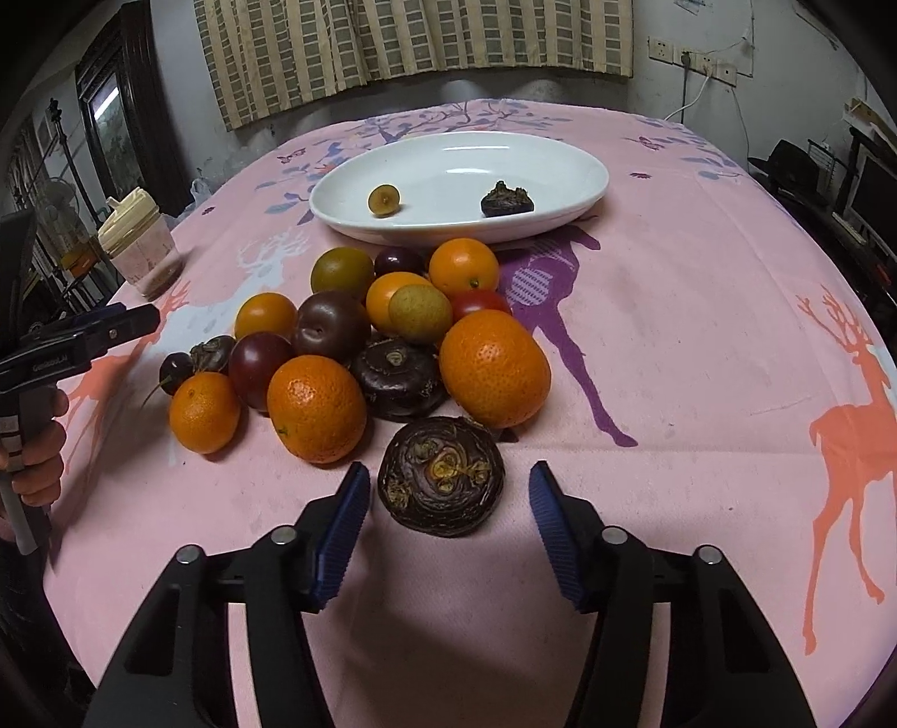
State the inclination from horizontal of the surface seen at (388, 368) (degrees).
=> Roughly 12 degrees.
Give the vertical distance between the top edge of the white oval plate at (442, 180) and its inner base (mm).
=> Roughly 30 millimeters.
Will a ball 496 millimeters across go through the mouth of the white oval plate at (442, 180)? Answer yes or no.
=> No.
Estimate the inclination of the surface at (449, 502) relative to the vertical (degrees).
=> Roughly 60 degrees.
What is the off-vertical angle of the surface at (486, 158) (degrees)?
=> Roughly 75 degrees.
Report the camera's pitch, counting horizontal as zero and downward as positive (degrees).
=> Roughly 49 degrees.
